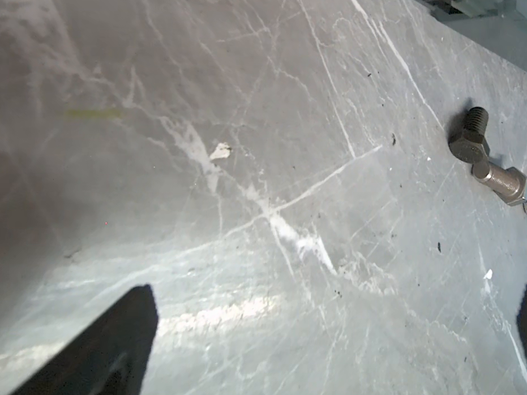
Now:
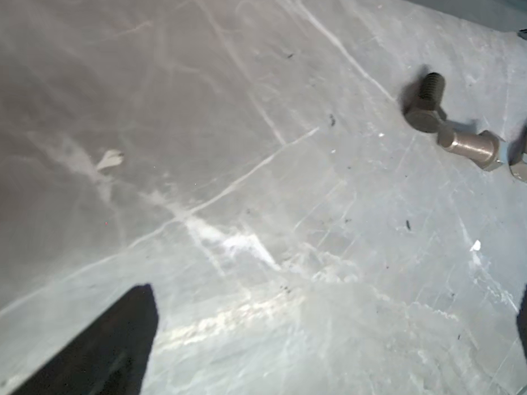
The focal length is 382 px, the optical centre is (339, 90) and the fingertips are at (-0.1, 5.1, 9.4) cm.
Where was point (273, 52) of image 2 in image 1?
[356, 70]
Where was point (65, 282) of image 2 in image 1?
[171, 262]
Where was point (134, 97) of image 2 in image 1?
[246, 95]
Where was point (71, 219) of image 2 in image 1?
[184, 203]
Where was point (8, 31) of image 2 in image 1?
[159, 21]
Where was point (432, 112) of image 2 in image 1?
[478, 145]
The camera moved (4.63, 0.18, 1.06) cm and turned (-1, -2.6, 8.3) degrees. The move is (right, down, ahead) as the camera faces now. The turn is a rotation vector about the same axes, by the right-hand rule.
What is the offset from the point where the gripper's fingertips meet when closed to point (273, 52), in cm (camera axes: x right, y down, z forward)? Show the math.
Same point in image 1: (356, 70)
Lens distortion: small
Corrected for the turn = (356, 70) rotated by (1, 2.6, -8.3) degrees = (370, 60)
Disparity in x = 370 - 273 = 97 px
Pixels from centre = 370 - 339 = 31 px
Depth = (focal length * move right - pixels from centre * move ahead) / disparity = (382 * 4.63 - 31 * 1.06) / 97 = (1768.66 - 32.86) / 97 = 1735.8 / 97 = 17.9 cm
Right of the camera: about -3.1 cm
Down from the camera: about -1.6 cm
Offset = (right, down, depth) - fingertips = (-3.1, -1.6, 17.9) - (-0.1, 5.1, 9.4) = (-3.0, -6.7, 8.5) cm
Is that point where the fingertips would close? no
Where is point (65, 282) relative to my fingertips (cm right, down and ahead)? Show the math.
Same point in image 1: (171, 262)
Lens distortion: small
Corrected for the turn = (171, 262) rotated by (1, 2.6, -8.3) degrees = (218, 272)
Disparity in x = 218 - 65 = 153 px
Pixels from centre = 218 - 339 = -121 px
Depth = (focal length * move right - pixels from centre * move ahead) / disparity = (382 * 4.63 - (-121) * 1.06) / 153 = (1768.66 - (-128.26)) / 153 = 1896.92 / 153 = 12.4 cm
Right of the camera: about -8.9 cm
Down from the camera: about 5.9 cm
Offset = (right, down, depth) - fingertips = (-8.9, 5.9, 12.4) - (-0.1, 5.1, 9.4) = (-8.8, 0.8, 3.0) cm
Is that point where the fingertips would close? no
